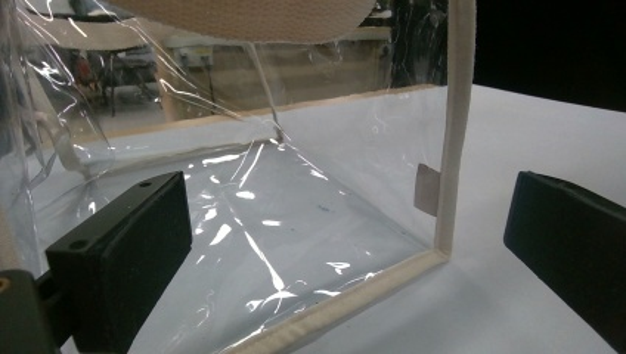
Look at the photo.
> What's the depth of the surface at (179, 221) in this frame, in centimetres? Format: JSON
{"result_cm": 8.4}
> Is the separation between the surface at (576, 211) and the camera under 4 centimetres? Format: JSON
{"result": false}
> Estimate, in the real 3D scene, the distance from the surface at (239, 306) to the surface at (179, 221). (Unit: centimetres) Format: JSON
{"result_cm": 11.2}
